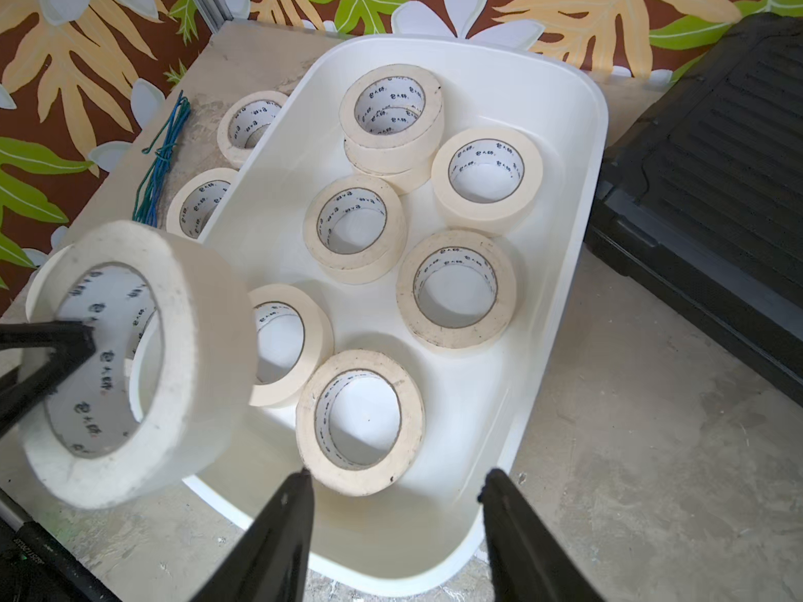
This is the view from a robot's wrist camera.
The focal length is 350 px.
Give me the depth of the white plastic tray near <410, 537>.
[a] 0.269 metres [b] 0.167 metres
[a]
